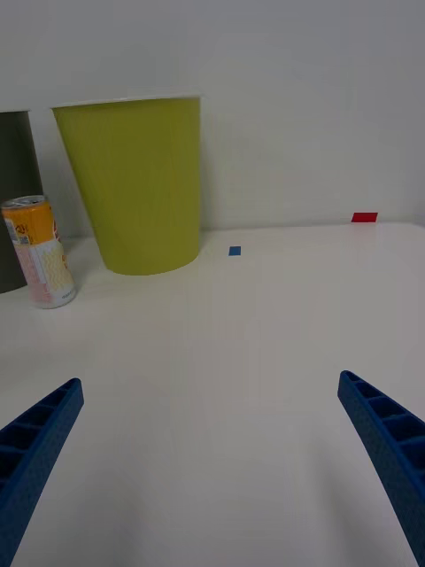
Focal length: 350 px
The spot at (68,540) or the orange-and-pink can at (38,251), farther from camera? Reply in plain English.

Comparing how far the spot at (68,540) and the orange-and-pink can at (38,251) are from the camera, the farther is the orange-and-pink can at (38,251).

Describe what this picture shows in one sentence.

Two blue gripper fingers reach over a white surface with a yellow-green container, an orange, pink and white can, part of a dark grey object, and small blue and red marks near a pale wall.

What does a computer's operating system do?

It manages the computer's hardware and lets other programs run on it.

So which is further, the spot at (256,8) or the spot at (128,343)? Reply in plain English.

Of the spot at (256,8) and the spot at (128,343), the one farther from the camera is the spot at (256,8).

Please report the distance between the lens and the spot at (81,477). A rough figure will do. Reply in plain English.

Looking through the camera, the spot at (81,477) is about 9 in away.

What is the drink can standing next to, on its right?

The can is standing next to a large yellow-green tapered container.

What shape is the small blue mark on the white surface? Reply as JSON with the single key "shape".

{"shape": "square"}

